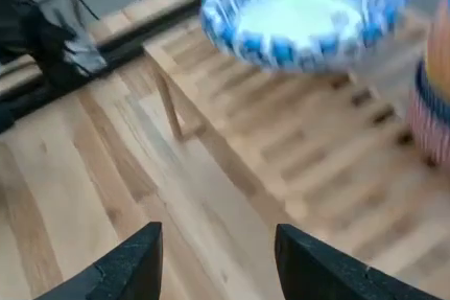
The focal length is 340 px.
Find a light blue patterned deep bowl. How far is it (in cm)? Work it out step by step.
Location: (311, 41)
Edges: (204, 30), (393, 30)
Size in the image = 393 - 204 = 189 px
True size ≈ 16.3 cm
Distance from the camera = focal length * true size / size in the image = 340 * 16.3 / 189 = 29.3 cm
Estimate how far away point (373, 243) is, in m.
0.242
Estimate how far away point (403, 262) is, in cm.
23.1
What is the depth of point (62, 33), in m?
0.571
